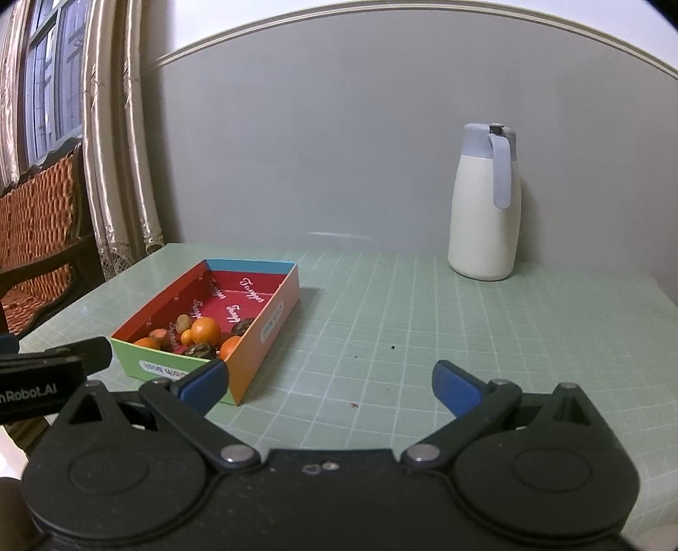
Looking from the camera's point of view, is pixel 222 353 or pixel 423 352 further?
pixel 423 352

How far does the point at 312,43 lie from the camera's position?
50.2 cm

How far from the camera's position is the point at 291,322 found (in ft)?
1.360

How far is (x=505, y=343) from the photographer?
1.118ft

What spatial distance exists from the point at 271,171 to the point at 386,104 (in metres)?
0.288

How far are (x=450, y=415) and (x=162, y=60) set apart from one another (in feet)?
3.237

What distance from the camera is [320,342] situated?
0.373 metres

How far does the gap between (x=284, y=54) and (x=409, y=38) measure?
26.2 centimetres

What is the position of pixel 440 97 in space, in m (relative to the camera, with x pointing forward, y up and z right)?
(0.486, 0.358, 0.204)

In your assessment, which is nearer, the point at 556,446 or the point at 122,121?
the point at 556,446

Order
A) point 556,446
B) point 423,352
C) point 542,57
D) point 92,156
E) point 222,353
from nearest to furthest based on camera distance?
point 556,446 → point 222,353 → point 423,352 → point 542,57 → point 92,156

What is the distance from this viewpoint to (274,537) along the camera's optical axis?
0.117 ft

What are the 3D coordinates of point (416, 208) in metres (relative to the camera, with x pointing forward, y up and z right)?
(0.595, 0.160, 0.169)

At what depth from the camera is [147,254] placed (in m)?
0.771

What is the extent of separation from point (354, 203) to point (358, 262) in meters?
0.139

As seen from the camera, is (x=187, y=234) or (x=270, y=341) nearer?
(x=270, y=341)

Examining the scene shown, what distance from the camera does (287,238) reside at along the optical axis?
0.715m

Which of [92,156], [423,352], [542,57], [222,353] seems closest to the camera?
[222,353]

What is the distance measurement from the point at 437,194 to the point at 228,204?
0.485 metres

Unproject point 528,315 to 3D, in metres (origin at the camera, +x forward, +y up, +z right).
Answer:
(0.388, -0.038, 0.283)

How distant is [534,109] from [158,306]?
0.713 metres

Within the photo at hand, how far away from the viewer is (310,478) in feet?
0.164

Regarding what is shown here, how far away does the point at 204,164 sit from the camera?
69.6 cm
